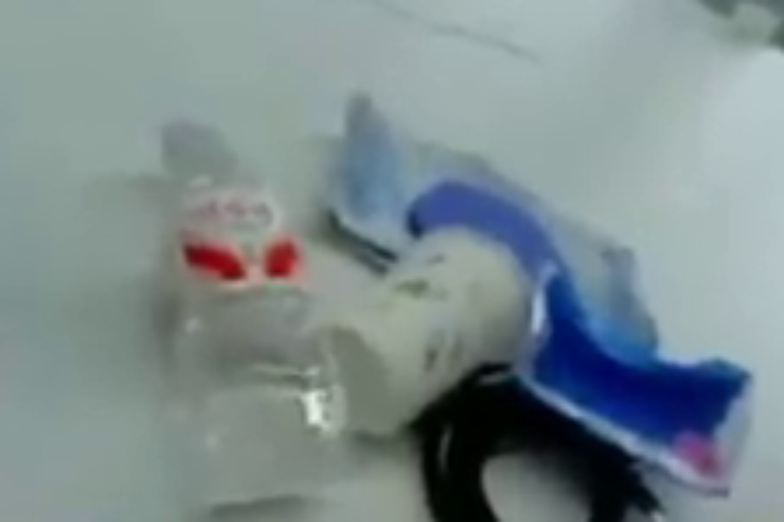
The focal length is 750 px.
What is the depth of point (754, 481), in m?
0.42
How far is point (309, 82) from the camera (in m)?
0.48
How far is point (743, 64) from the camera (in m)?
1.26
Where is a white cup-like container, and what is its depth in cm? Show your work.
Pixel: (446, 313)
Edges: (389, 272), (457, 382)
Apparent span = √((457 - 389)² + (382 - 272)²) = 129 px
Physical span ≈ 5.3 cm
Distance = focal length × physical span / apparent span = 750 × 5.3 / 129 = 30.8 cm
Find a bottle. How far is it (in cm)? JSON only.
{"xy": [253, 366], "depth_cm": 26.5}
